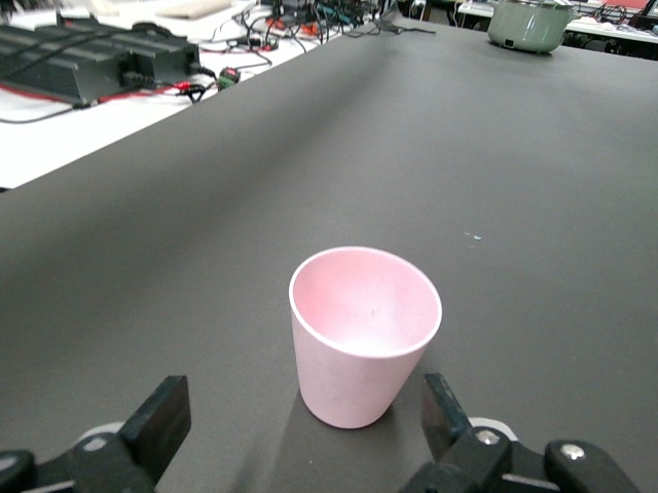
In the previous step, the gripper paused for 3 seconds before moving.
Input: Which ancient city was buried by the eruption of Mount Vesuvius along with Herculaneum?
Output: Pompeii
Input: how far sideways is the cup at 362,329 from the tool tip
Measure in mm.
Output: right by 28 mm
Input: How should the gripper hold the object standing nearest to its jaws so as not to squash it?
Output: Gently, by its sides
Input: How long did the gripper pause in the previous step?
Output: The gripper paused for 3 seconds.
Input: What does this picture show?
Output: A pink cup stands upright on a dark grey surface in front of a robot gripper's two black jaws.
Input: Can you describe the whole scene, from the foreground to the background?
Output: Two black gripper jaws reach in from the bottom edge toward an empty pink cup on a wide grey surface. At the upper left, black boxes and tangled cables lie on a white table. A light green pot sits near the far edge at the upper right.
